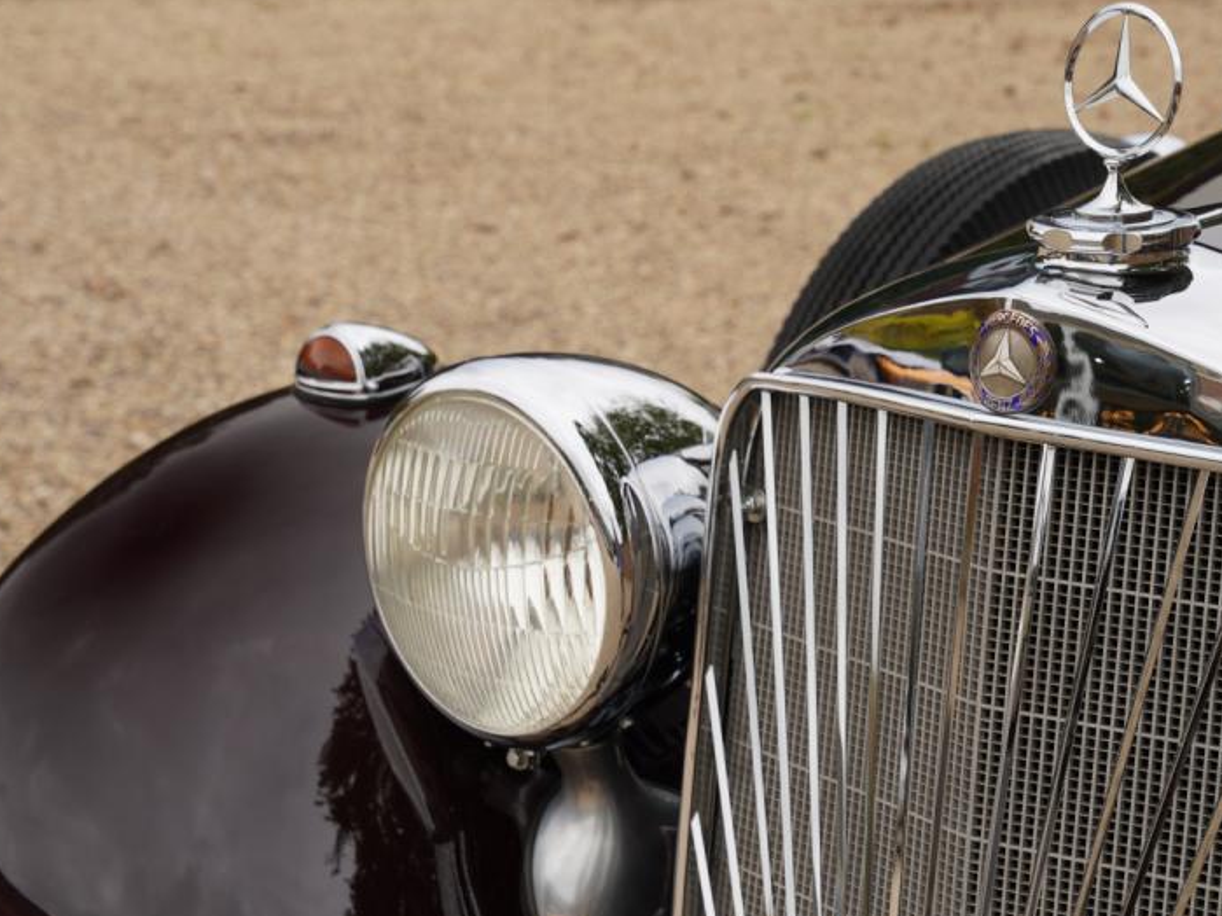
Please report the distance between the lens and the mercedes-benz hood ornament.
A) 2.7 ft
B) 5.8 ft
C) 4.0 ft
D) 8.5 ft
B)
How far are the spot at pixel (1000, 743) and the mercedes-benz hood ornament located at (1116, 203) from each other?
A) 1.6 ft
B) 0.9 ft
C) 0.6 ft
B)
Along the viewing direction, how far away is the spot at pixel (824, 894)?
A) 25.6 ft
B) 6.1 ft
C) 12.5 ft
B)
For this image, determine the depth of the spot at pixel (890, 841).
A) 5.9 ft
B) 2.9 ft
A)
what depth is the spot at pixel (1000, 743) at
A) 5.7 ft
B) 3.0 ft
A)
If you measured straight from the spot at pixel (890, 841) to the spot at pixel (908, 562) with a ruler, what would you get?
A) 0.5 ft
B) 0.3 ft
A)
how far away is the spot at pixel (908, 562) from the camera in this shot
A) 5.8 ft
B) 2.7 ft
A)
